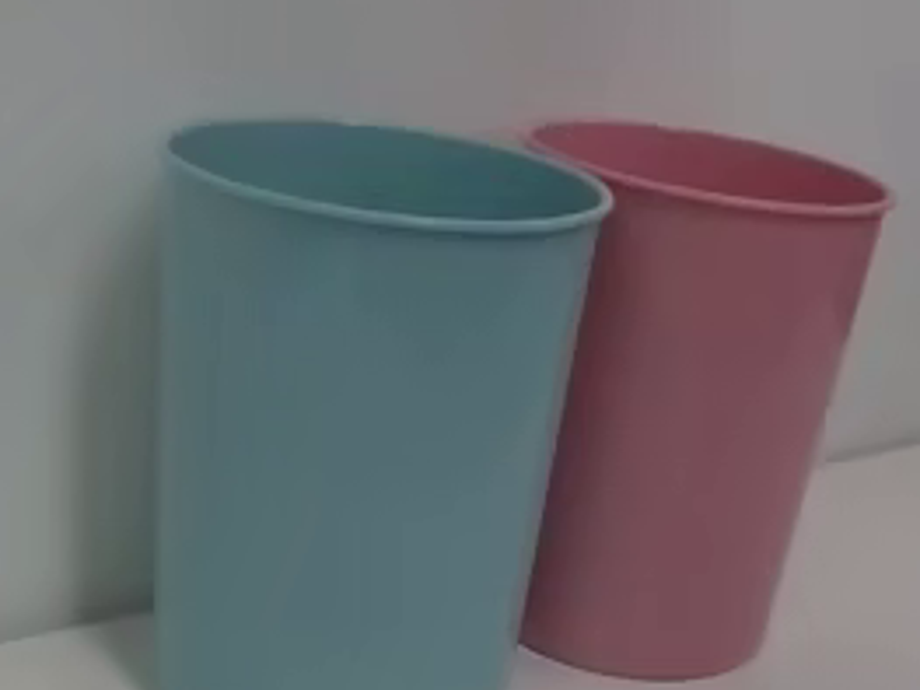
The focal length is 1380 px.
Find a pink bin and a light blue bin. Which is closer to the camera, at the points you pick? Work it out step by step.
Pink bin: at (701, 401), depth ≈ 56.5 cm
Light blue bin: at (372, 450), depth ≈ 46.3 cm
Comparison: 46.3 < 56.5
Closer: light blue bin
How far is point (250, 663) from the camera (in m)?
0.504
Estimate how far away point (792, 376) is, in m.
0.575
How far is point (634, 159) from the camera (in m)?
0.662
